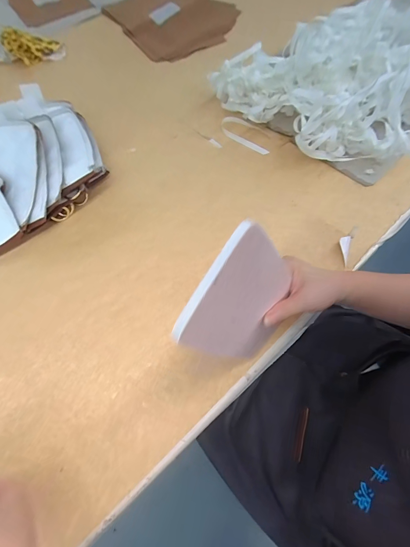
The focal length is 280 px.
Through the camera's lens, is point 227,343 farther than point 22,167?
No

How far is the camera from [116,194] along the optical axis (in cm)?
48.9

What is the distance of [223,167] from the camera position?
19.77 inches

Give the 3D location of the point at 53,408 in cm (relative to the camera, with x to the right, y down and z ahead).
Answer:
(-18.7, 16.6, 34.8)

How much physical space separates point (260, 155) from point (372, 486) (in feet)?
1.58

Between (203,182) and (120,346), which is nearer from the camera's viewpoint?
(120,346)

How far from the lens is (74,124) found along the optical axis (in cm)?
48.6

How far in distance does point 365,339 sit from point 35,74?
852mm

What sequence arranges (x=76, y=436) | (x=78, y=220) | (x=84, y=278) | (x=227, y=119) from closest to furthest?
(x=76, y=436)
(x=84, y=278)
(x=78, y=220)
(x=227, y=119)

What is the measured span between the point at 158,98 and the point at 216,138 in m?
0.16

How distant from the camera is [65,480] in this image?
0.32m

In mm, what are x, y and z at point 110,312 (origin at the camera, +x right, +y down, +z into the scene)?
(-134, 55, 400)

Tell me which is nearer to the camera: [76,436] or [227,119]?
[76,436]

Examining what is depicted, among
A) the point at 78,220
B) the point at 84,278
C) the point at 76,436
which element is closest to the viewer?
the point at 76,436

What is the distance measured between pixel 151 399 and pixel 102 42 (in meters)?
0.78

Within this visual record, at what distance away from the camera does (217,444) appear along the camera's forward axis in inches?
17.84

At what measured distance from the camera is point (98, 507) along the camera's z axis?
0.30 meters

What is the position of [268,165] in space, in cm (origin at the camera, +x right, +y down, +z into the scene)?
(11.4, -19.3, 50.5)

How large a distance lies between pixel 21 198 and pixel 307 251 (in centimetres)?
44.9

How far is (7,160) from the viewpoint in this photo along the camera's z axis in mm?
451

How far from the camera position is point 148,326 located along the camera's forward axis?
388mm

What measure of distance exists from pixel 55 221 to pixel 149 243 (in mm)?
161

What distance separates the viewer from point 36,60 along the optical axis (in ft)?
2.07
